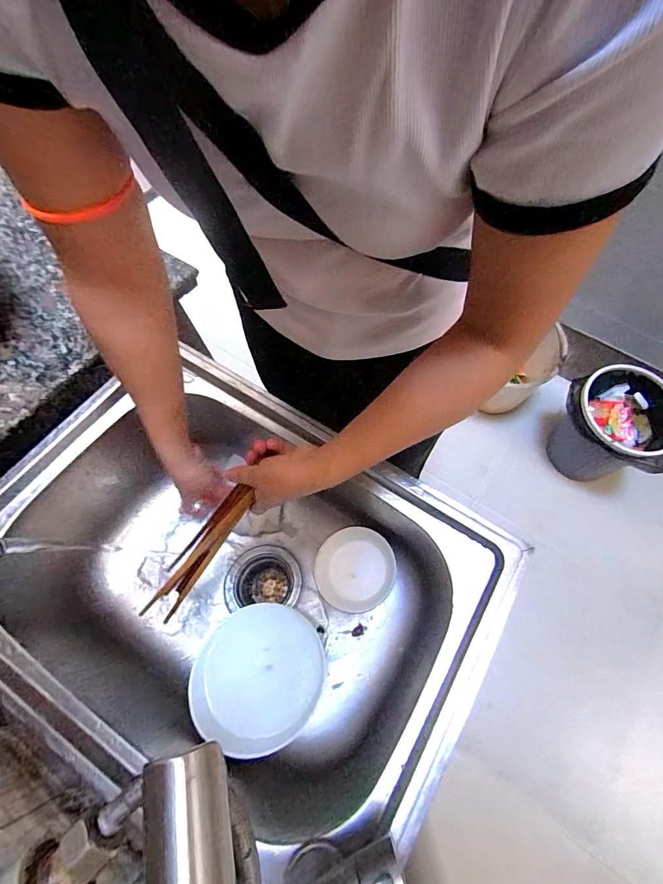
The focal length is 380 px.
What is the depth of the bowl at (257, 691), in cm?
47.6
